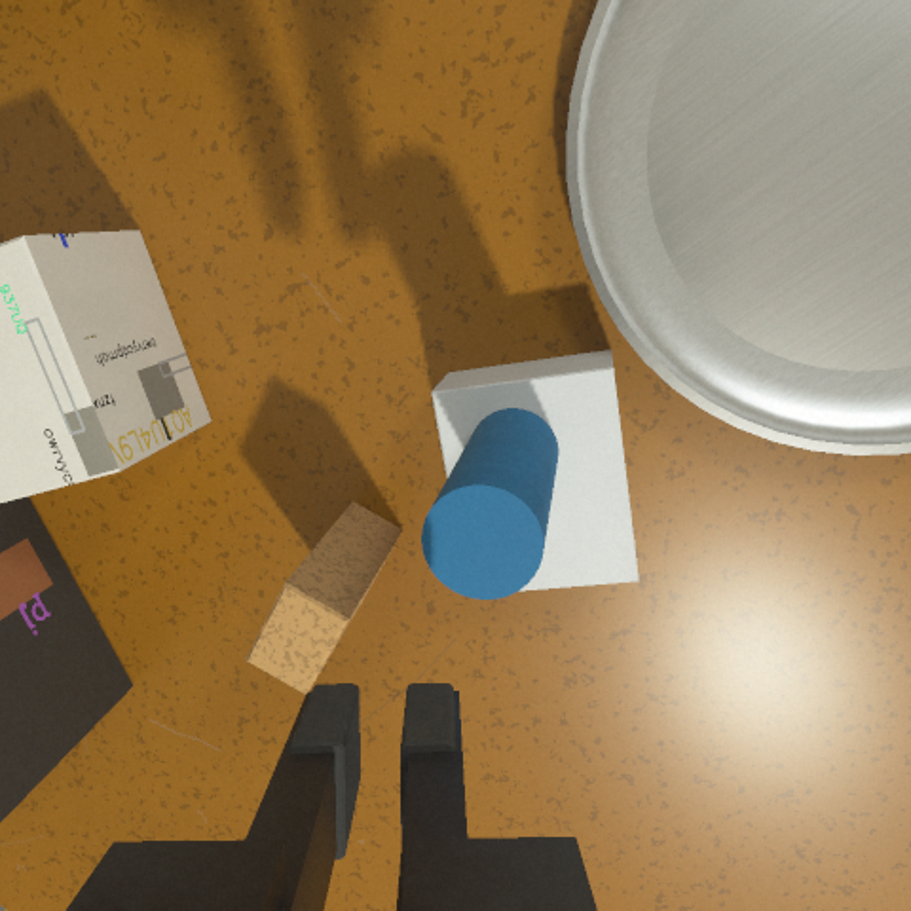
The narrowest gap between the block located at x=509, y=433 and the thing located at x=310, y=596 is 0.02 m.
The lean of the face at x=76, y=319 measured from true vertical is 0°.
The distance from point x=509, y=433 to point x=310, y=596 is 0.06 m.
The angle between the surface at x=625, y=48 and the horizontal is 22°.
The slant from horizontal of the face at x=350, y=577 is 90°.
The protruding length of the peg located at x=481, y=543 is 0.06 m.
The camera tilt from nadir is 19°.
